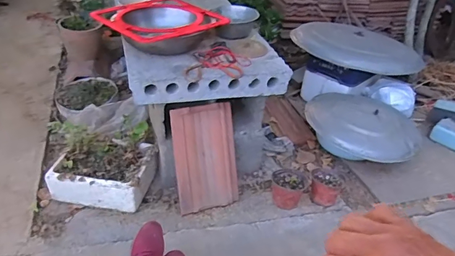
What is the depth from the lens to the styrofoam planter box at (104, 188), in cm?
127.2
